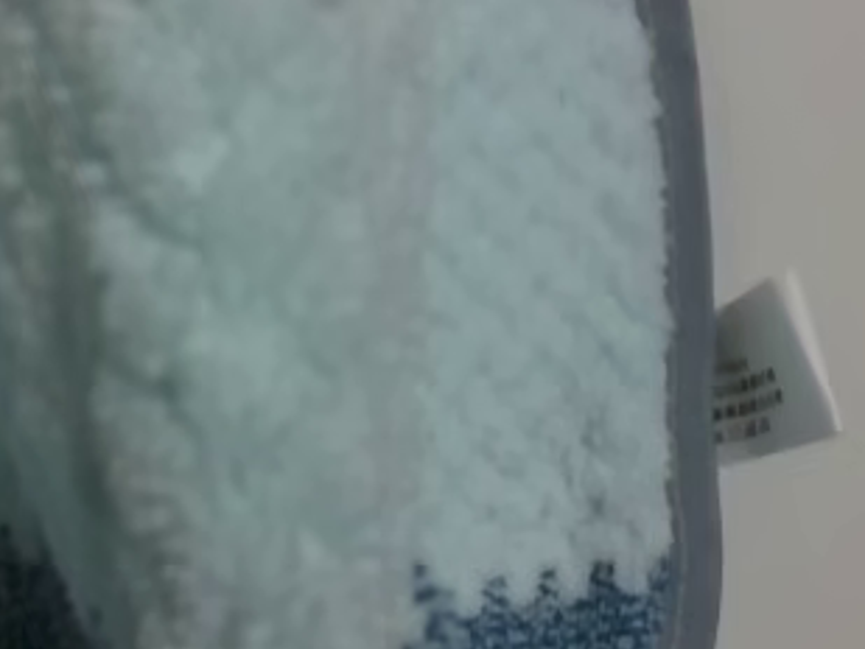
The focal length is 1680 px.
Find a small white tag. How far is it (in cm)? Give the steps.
Position in the image: (771, 384)
Edge pixels: (737, 299), (782, 449)
Size in pixels = sqrt((782 - 737)^2 + (449 - 299)^2) = 157 px
Actual size ≈ 1.9 cm
Distance from the camera = focal length * actual size / size in pixels = 1680 * 1.9 / 157 = 20.3 cm
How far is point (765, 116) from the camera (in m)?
0.221
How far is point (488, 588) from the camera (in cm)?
20.1
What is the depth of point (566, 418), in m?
0.203
